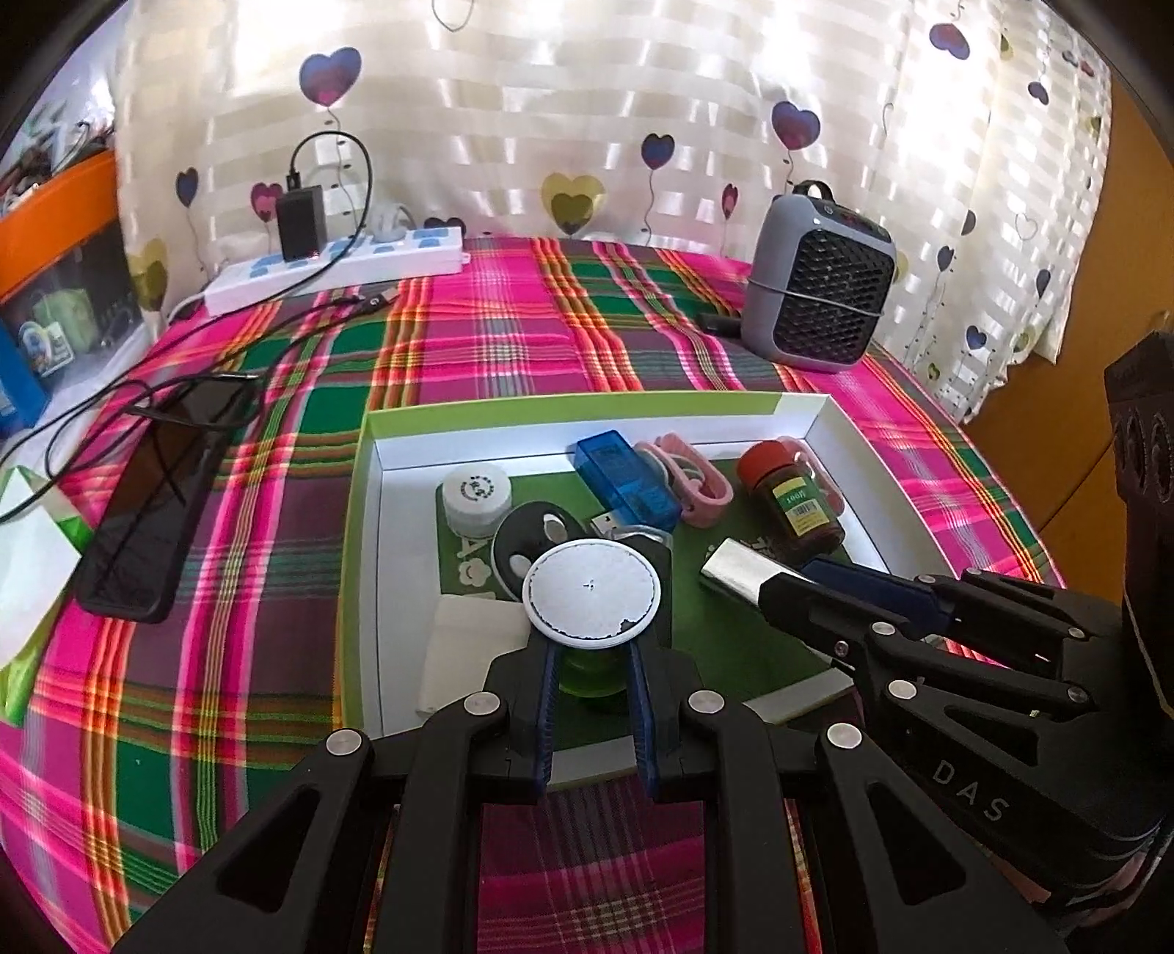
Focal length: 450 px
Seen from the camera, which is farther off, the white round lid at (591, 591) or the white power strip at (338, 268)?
The white power strip.

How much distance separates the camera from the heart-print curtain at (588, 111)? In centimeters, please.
33.1cm.

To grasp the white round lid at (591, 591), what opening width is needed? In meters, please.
0.034m.

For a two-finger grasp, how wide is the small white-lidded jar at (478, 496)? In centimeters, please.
2.6cm.

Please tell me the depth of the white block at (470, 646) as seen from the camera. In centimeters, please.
12.7cm.

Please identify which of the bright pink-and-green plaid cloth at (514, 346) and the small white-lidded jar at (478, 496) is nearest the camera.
The small white-lidded jar.

